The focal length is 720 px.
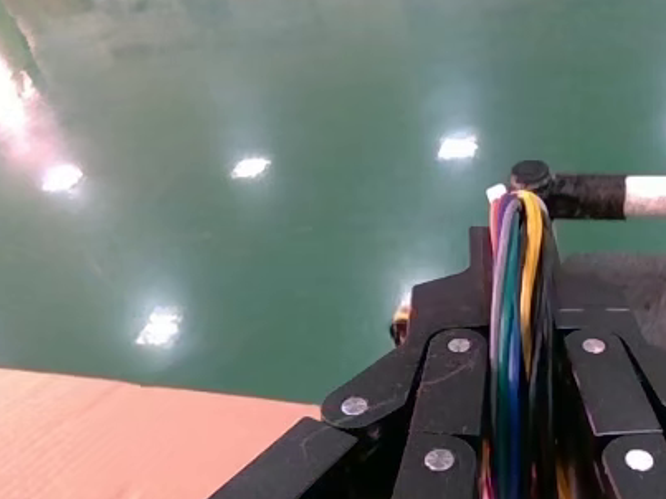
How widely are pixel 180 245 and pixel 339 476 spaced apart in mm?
2150

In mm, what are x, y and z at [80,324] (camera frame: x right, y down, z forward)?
(-646, 197, 2029)

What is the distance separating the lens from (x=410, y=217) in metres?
2.083

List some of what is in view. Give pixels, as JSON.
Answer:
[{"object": "wires", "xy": [514, 324]}]

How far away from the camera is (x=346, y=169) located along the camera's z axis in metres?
2.330

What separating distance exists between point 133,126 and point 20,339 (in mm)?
1076

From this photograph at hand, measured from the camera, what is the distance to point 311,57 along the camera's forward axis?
302.5 cm

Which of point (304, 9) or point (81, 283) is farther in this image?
point (304, 9)

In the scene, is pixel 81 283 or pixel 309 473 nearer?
pixel 309 473

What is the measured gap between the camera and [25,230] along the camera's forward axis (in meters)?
2.449

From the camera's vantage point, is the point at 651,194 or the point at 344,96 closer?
the point at 651,194

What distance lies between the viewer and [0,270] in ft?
7.559

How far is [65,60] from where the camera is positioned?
3.509 meters

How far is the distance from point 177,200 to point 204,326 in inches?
24.44

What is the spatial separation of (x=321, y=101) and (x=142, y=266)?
0.945m

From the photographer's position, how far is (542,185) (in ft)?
1.415

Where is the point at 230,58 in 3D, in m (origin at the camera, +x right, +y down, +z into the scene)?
(-0.416, -0.806, 3.164)

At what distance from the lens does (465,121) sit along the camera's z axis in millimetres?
2406
